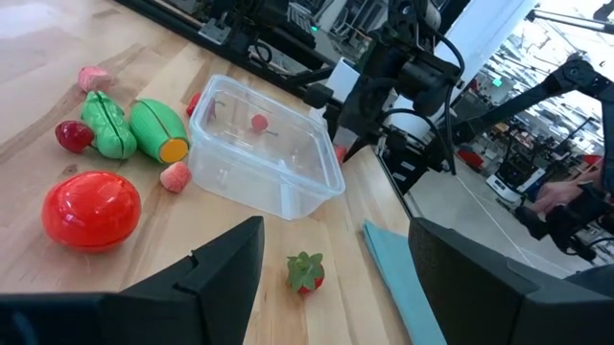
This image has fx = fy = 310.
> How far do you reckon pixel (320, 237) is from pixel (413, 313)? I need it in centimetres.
13.4
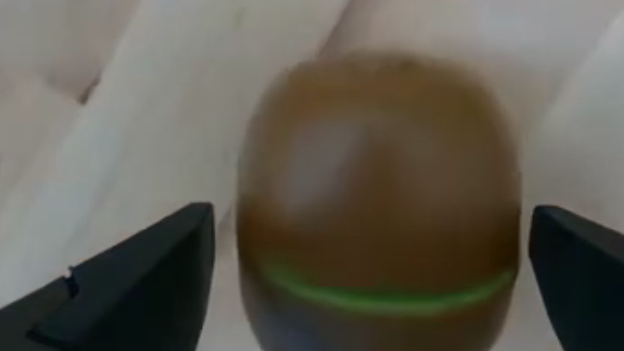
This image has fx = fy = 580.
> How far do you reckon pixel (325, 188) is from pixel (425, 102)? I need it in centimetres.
2.4
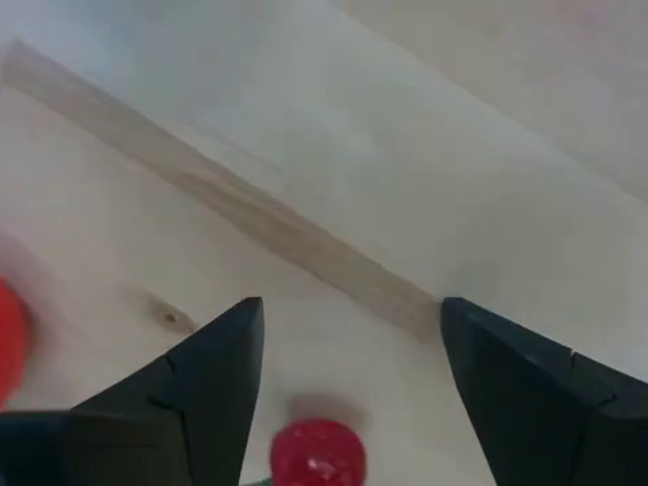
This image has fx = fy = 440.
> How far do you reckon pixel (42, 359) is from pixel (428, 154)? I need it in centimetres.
13.7
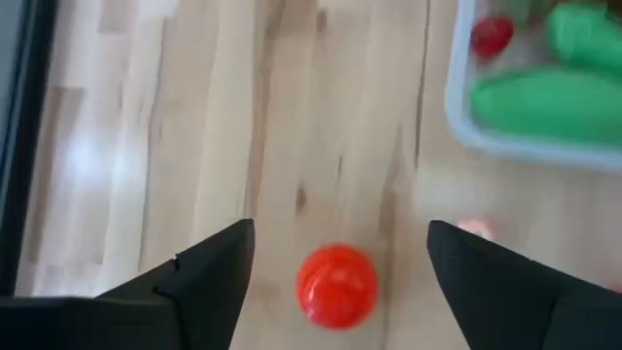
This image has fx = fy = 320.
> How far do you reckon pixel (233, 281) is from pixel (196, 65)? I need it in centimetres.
28.5
